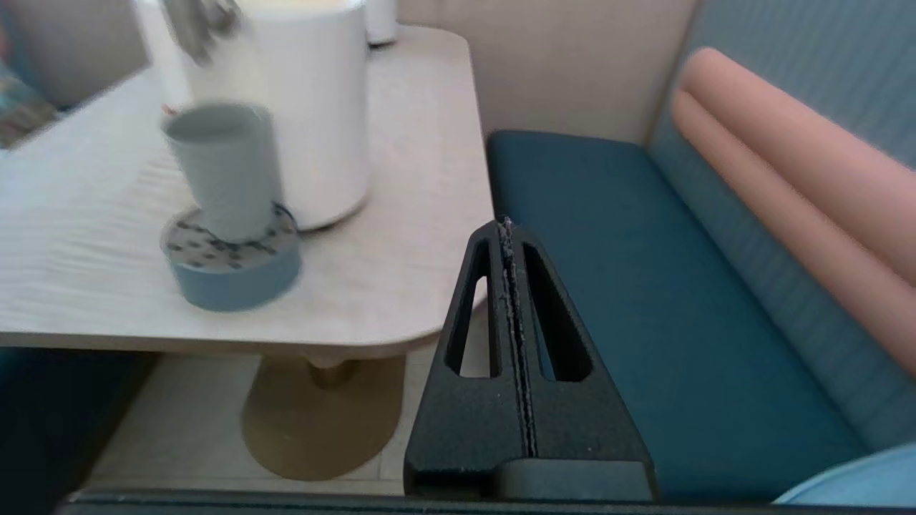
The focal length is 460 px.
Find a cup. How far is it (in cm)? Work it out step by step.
Position in the image: (233, 201)
Edge pixels: (213, 103), (236, 242)
Span in pixels = sqrt((236 - 213)^2 + (242 - 103)^2) = 141 px
Physical span: about 12.8 cm
Distance = focal length * physical span / span in pixels = 460 * 12.8 / 141 = 41.8 cm
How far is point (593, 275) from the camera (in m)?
1.00
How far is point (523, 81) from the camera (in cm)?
142.9
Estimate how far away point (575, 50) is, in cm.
137.8
